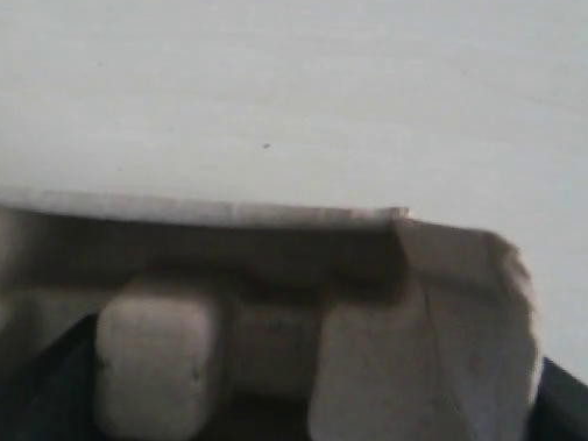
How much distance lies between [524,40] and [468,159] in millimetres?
33

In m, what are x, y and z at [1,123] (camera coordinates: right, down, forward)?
(-0.079, -0.026, 0.155)

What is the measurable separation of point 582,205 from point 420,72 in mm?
52

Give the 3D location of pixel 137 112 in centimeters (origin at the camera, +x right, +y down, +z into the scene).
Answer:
(-4.2, -2.9, 15.2)

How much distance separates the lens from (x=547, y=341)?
14.4 cm

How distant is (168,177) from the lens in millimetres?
151

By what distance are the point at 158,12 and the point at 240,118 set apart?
3.6 centimetres

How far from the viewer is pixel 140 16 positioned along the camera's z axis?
0.152m

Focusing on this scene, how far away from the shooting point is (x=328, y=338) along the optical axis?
3.37 inches

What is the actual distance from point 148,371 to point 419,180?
0.277 ft

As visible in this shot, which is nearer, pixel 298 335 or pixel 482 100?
pixel 298 335

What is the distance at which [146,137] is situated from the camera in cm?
15.2

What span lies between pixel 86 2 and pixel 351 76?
0.074 metres

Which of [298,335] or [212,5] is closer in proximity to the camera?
[298,335]

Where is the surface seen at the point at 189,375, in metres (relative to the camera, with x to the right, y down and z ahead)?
(-0.017, 0.024, 0.092)

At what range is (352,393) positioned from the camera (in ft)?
0.276

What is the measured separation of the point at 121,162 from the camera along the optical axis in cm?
15.2

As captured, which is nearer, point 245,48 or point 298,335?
point 298,335

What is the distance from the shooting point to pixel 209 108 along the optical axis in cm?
15.1

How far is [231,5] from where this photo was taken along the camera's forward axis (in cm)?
15.0
